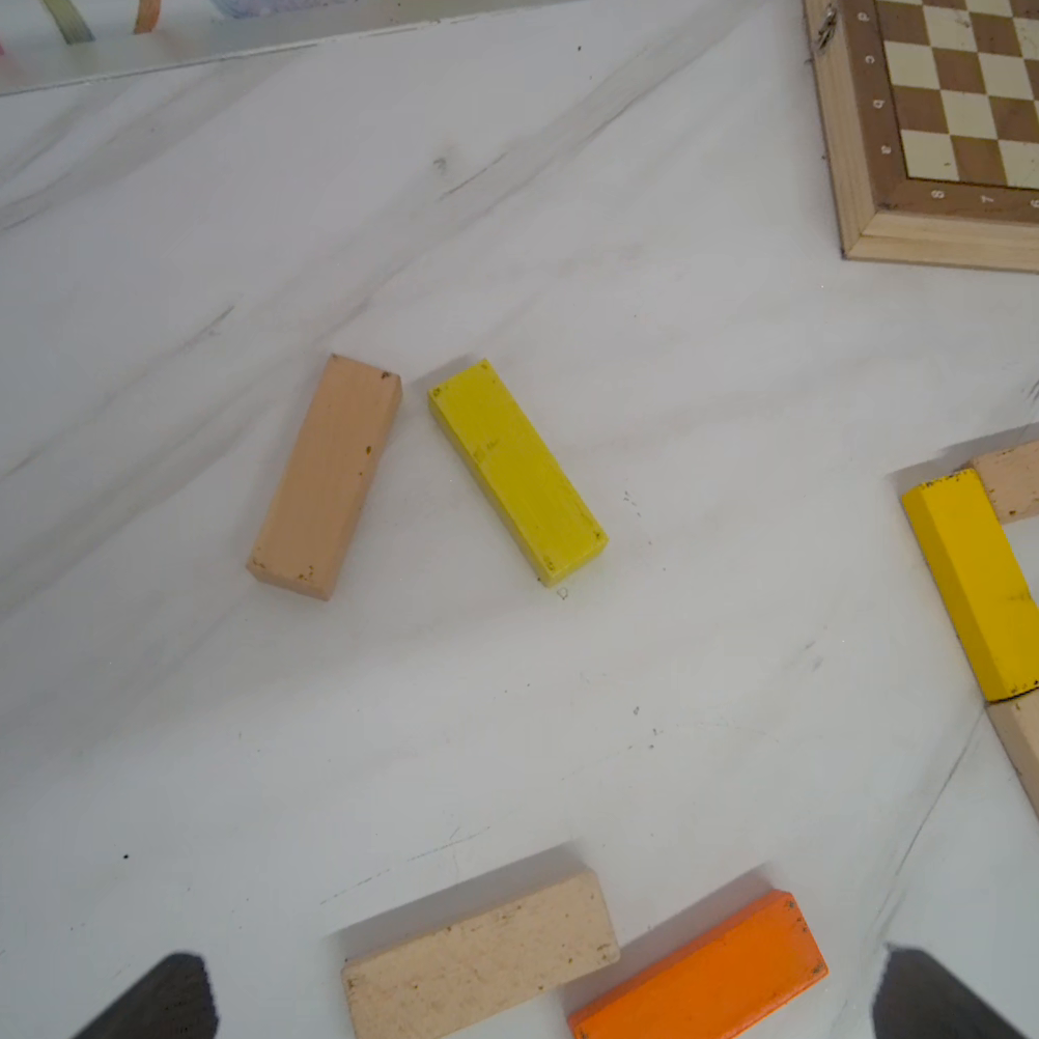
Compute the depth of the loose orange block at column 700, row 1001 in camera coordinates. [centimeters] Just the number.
23.6
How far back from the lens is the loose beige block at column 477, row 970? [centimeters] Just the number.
23.0
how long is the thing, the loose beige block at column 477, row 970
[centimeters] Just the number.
8.8
